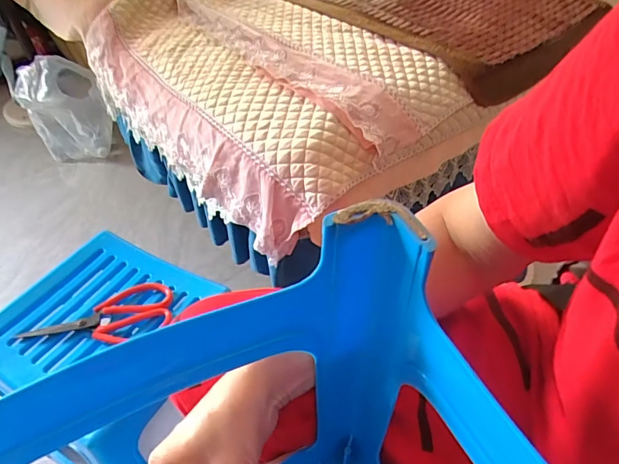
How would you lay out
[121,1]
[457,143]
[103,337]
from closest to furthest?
[103,337], [457,143], [121,1]

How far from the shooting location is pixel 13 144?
5.076 feet

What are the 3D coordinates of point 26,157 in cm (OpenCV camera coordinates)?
(-94.4, -24.7, 148.2)

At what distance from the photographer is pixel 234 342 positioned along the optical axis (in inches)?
11.25

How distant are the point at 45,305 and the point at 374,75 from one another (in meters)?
0.66

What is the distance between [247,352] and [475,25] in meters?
1.01

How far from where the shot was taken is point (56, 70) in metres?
1.27

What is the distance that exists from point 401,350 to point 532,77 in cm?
83.5

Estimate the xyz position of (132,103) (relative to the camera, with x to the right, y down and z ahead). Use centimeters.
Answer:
(-37.9, -27.4, 95.3)

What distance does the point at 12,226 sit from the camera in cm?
123.6

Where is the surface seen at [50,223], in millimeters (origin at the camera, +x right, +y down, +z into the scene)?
(-728, -23, 1252)

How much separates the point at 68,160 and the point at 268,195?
40.44 inches

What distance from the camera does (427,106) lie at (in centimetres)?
81.0

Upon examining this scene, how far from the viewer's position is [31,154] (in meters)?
1.49

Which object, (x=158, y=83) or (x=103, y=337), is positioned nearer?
(x=103, y=337)

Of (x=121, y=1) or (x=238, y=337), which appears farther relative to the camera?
(x=121, y=1)

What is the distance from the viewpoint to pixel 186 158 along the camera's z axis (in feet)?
2.83

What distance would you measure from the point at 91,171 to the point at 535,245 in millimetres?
1421

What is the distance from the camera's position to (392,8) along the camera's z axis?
43.26 inches

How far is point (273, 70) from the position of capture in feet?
2.74

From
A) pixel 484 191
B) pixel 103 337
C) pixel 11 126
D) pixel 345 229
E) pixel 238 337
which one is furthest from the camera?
pixel 11 126

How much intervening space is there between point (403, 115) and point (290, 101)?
7.79 inches

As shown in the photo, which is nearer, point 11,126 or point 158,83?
point 158,83
